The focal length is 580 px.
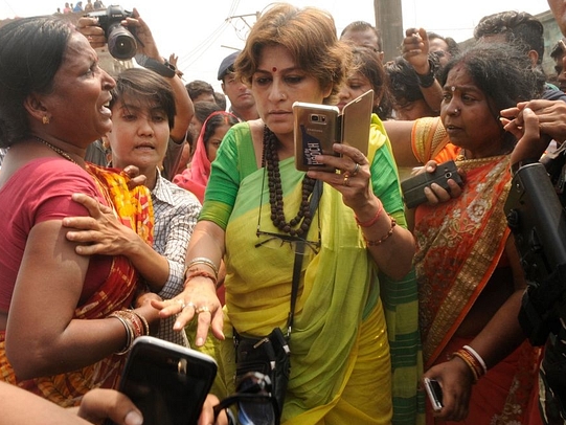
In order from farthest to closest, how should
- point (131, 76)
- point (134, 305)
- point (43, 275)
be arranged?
1. point (131, 76)
2. point (134, 305)
3. point (43, 275)

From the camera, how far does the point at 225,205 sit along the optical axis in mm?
2074

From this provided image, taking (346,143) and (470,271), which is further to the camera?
(470,271)

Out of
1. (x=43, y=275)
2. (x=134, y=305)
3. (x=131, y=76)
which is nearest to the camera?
(x=43, y=275)

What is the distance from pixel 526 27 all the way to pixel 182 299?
119 inches

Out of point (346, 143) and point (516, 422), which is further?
point (516, 422)

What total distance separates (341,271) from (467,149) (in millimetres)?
817

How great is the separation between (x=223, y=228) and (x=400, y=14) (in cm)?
557

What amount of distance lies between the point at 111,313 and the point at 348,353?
0.78 meters

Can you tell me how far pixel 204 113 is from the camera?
513 cm

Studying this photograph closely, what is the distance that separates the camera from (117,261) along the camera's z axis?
1.72 m

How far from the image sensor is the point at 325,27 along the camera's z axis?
6.73ft

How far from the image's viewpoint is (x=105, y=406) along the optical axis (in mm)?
1173

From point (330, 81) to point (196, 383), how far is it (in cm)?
125

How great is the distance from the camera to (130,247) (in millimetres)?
1743

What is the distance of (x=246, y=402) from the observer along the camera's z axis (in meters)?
1.45

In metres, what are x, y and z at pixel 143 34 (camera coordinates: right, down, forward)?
(-0.76, -0.97, 3.19)

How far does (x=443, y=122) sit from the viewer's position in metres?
2.33

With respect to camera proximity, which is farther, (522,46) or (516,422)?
(522,46)

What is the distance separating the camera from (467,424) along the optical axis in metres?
2.22

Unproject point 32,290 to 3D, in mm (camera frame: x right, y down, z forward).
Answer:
(-620, 193, 1466)

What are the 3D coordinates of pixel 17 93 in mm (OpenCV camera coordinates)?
(-776, -347, 1725)

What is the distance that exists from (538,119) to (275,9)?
956 millimetres
